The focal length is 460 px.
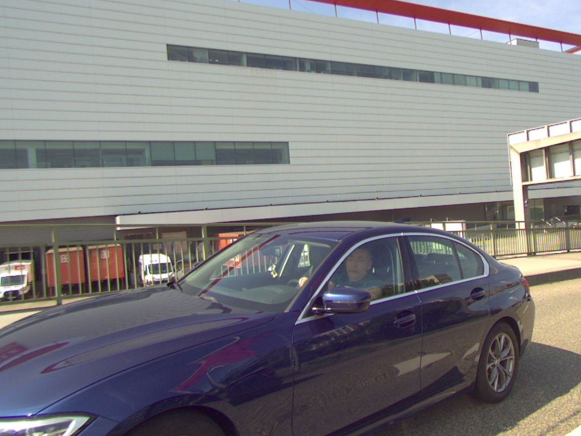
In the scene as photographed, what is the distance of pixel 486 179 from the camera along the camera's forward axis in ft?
209

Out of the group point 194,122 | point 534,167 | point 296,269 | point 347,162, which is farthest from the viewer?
point 347,162

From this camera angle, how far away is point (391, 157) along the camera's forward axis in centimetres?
5696

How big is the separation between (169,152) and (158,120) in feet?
10.1

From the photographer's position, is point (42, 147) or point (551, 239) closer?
point (551, 239)

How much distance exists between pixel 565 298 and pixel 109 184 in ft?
137

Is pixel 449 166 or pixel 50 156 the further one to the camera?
pixel 449 166

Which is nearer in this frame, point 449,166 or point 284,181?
point 284,181

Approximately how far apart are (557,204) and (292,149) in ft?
153

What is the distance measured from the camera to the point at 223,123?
48208 mm

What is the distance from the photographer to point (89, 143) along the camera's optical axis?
43428 millimetres

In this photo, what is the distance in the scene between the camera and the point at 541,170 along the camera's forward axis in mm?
16136

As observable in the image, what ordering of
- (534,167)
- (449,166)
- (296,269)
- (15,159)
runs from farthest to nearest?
(449,166)
(15,159)
(534,167)
(296,269)

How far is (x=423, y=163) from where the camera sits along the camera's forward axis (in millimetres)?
58951

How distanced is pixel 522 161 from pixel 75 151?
38645mm

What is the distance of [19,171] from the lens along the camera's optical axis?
40684mm

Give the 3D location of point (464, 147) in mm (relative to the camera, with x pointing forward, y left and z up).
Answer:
(62077, -24205, 9359)

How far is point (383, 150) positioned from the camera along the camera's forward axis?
5645cm

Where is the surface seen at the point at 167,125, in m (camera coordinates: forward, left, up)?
(45.86, 12.15, 8.77)

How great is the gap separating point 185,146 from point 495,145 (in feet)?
145

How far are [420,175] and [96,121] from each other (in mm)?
38248

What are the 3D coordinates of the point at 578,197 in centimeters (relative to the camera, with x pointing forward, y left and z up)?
(7294, -4751, 315)

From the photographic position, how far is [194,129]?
154ft
